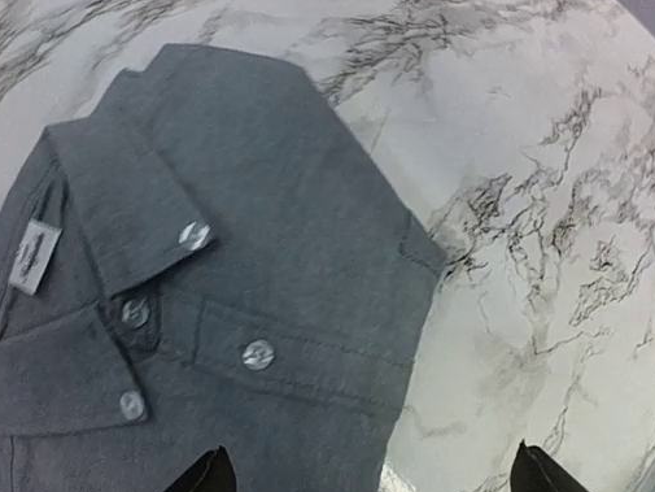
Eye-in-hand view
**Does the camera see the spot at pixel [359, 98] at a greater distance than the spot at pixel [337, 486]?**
yes

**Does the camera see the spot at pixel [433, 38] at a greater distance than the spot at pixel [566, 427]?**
yes

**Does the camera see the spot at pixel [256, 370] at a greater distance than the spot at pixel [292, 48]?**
no

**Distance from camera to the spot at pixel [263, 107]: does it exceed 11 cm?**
yes

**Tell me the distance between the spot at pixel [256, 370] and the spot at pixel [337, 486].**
6.3 cm

